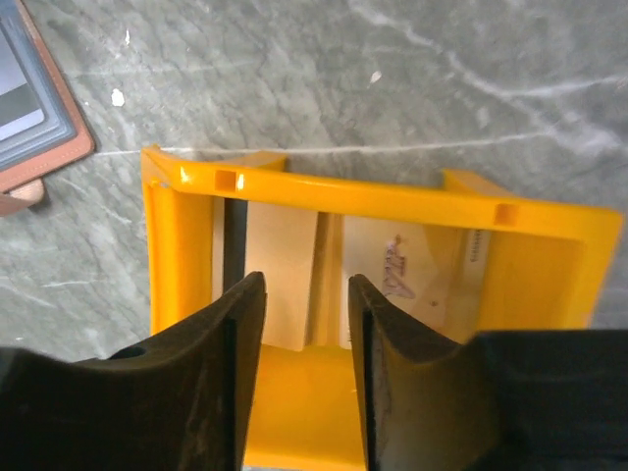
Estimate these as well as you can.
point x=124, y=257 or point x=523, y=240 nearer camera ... Point x=523, y=240
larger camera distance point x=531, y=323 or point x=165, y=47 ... Point x=165, y=47
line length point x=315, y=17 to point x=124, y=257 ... 17cm
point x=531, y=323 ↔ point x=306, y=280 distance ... 10cm
